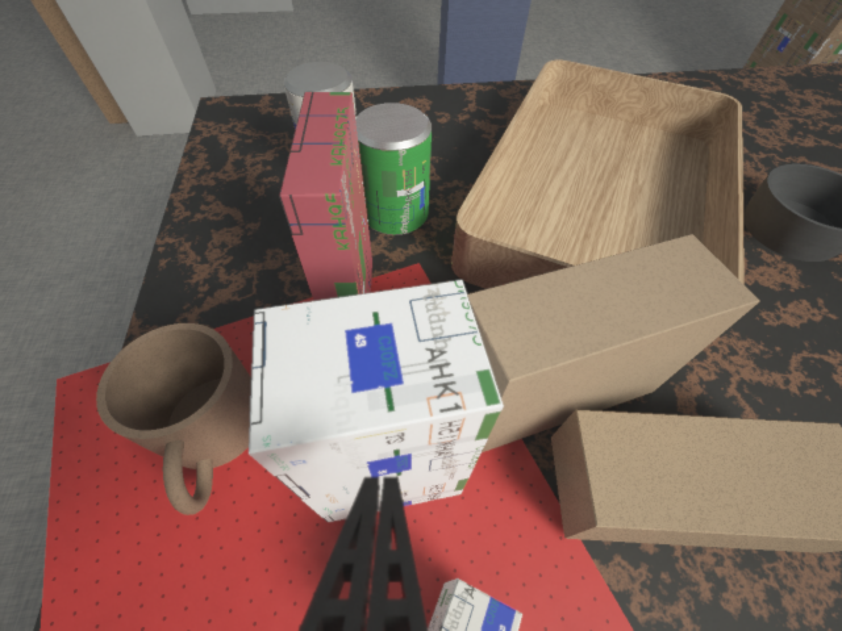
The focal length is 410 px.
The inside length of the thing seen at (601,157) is 36.1cm.
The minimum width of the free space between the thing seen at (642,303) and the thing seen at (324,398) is 1.3cm.
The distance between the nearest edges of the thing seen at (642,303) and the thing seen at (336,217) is 7.7cm.
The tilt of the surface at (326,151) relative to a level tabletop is 0°.
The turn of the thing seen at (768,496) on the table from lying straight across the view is 3°.
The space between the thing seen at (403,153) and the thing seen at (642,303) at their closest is 18.2cm.
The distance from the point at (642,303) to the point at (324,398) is 18.6cm.
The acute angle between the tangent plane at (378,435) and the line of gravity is 1°.
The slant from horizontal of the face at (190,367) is 89°.
